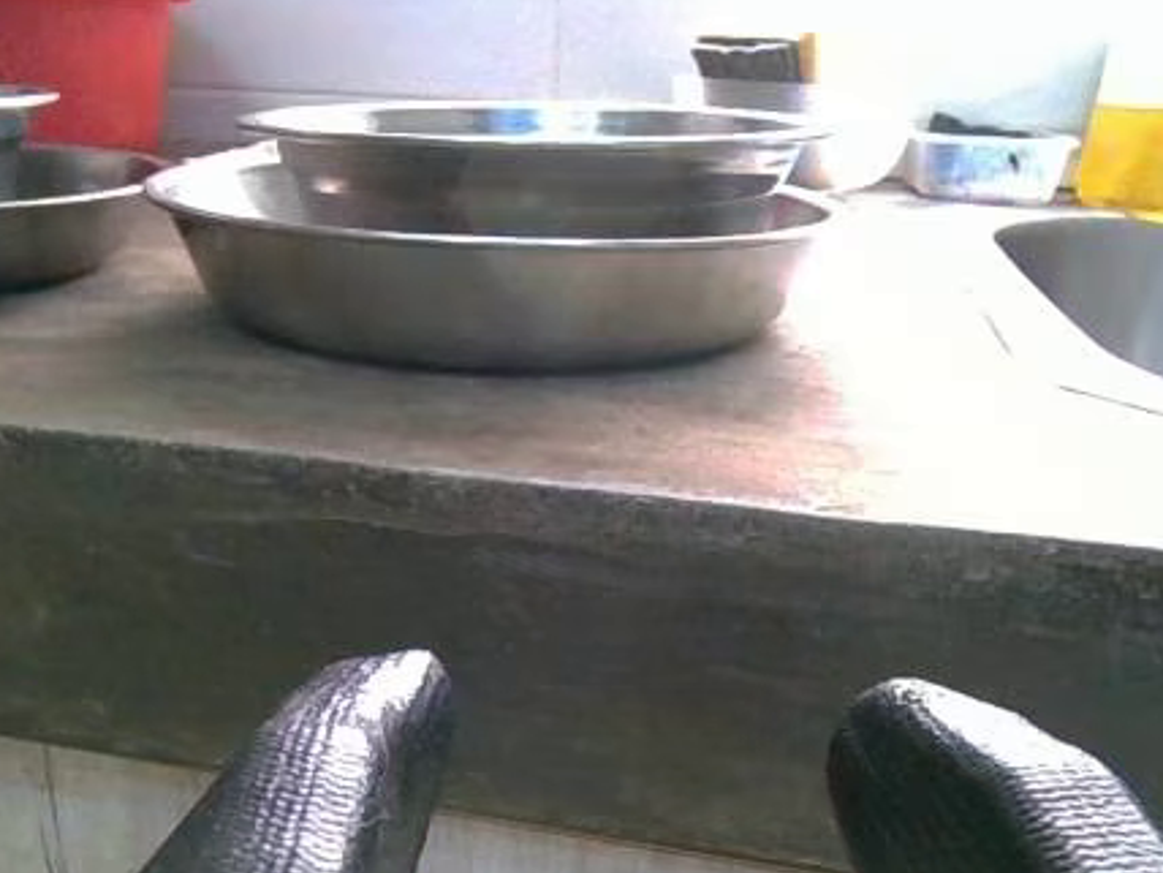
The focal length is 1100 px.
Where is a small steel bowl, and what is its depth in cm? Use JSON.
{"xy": [411, 164], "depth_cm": 24.5}
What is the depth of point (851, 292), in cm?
37.3
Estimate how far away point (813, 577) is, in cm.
19.6
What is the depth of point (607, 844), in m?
0.26
